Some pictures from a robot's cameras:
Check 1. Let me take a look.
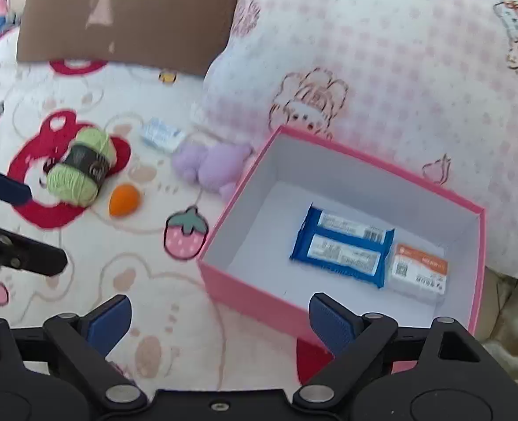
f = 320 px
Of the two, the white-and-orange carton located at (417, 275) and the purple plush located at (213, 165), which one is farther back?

the purple plush

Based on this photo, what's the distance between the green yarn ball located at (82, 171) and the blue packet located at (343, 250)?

35.5 cm

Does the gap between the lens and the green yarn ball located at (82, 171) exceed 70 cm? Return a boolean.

false

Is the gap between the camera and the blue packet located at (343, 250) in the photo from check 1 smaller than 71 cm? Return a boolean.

true

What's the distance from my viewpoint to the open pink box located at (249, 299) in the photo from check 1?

31.2 cm

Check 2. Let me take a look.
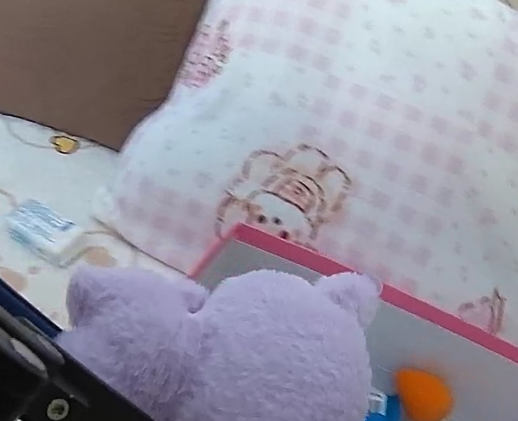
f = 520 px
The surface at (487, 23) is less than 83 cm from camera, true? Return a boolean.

true

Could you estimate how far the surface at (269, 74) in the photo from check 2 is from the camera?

47.5 cm

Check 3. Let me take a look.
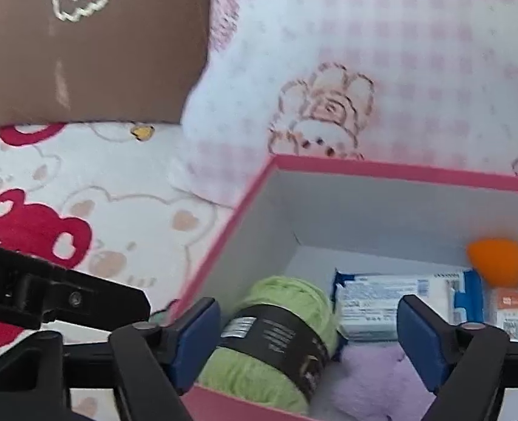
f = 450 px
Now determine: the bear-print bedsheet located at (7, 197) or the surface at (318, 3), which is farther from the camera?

the bear-print bedsheet located at (7, 197)

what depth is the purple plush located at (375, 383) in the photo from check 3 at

27.6 cm

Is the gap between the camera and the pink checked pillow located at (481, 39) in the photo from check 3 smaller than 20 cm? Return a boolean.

false

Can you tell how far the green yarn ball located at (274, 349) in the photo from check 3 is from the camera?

26.9 cm

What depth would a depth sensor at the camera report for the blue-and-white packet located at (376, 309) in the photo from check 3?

30.6 cm

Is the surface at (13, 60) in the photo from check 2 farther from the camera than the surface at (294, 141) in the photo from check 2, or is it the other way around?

the surface at (13, 60) in the photo from check 2

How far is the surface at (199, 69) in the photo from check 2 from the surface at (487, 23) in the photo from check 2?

27.8 cm

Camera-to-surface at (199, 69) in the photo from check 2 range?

51.1 cm

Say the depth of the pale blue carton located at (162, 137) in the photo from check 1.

48.5 cm

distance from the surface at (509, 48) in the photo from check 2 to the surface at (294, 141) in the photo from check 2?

21.7 cm

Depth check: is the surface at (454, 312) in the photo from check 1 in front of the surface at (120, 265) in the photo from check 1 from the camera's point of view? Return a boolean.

true

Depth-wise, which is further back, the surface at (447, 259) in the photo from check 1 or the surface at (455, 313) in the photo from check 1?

the surface at (447, 259) in the photo from check 1

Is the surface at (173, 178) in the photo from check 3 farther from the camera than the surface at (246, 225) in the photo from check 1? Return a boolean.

true

